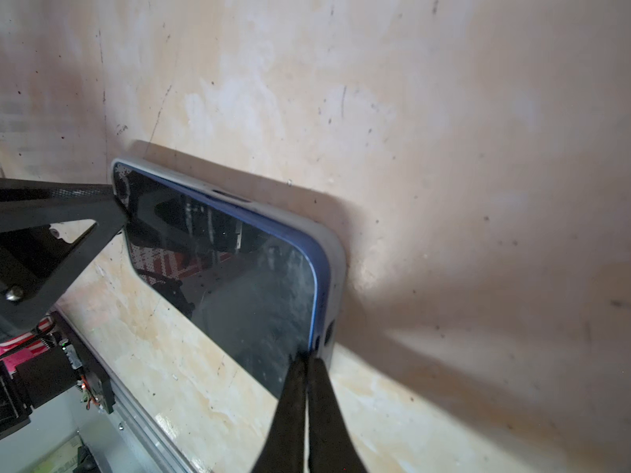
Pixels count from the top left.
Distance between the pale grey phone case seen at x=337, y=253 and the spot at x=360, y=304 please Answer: around 20 mm
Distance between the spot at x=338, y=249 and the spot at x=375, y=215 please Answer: around 17 mm
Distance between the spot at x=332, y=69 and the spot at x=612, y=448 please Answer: around 116 mm
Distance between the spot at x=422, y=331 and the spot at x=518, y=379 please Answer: around 25 mm
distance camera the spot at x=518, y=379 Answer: around 75 mm
